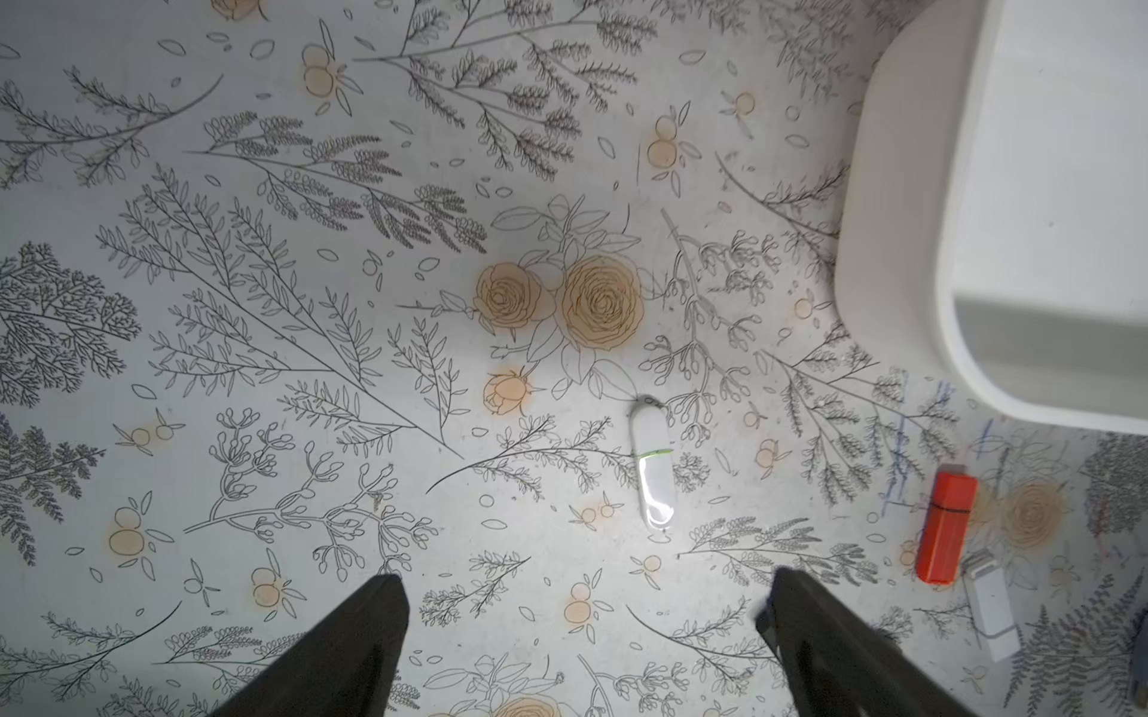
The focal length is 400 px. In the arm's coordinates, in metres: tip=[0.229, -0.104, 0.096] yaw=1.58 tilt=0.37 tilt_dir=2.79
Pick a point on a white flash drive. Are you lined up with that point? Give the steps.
White flash drive: at (647, 419)
Going straight down, the gripper lands at: (549, 449)
Offset right in the picture ≈ 0.044 m
Offset up in the picture ≈ 0.014 m
Picture right, in the arm's axes = (cos(yaw), sin(yaw)) = (cos(1.58), sin(1.58)) = (-0.009, 1.000)
Picture up, in the arm's axes = (-sin(yaw), cos(yaw)) = (-1.000, -0.009)
Move = offset right × picture right + offset up × picture up = 0.044 × (-0.009, 1.000) + 0.014 × (-1.000, -0.009) = (-0.014, 0.044) m
New position = tip + move = (0.229, -0.104) + (-0.014, 0.044) = (0.215, -0.060) m
Distance to move = √((-0.014)² + 0.044²) = 0.046 m
Lined up (within 0.02 m)? 0.046 ≥ 0.02, so no
